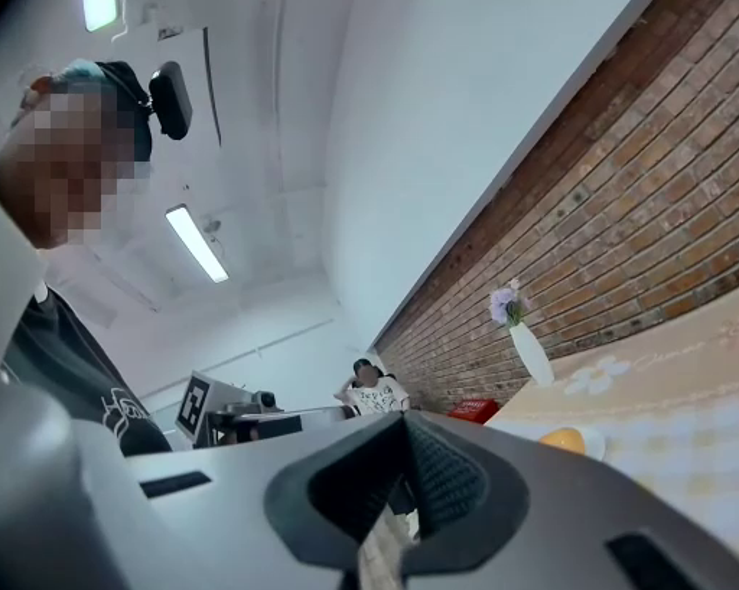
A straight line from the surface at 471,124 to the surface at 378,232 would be 1.00 metres long.
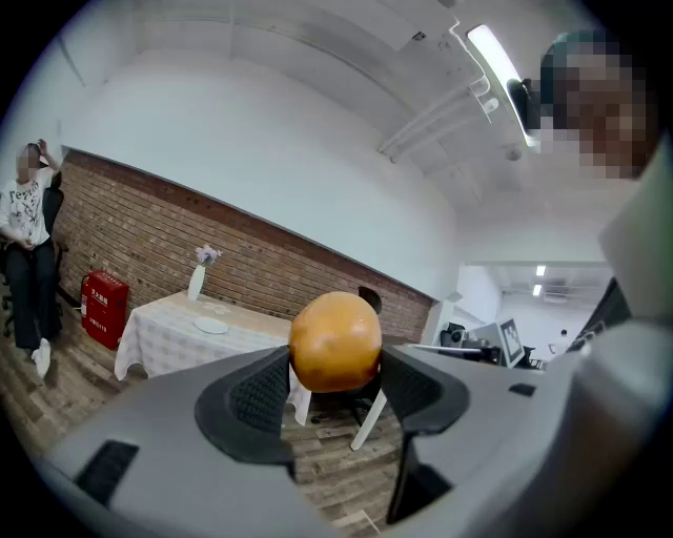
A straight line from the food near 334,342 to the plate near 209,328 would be 0.76 metres long.
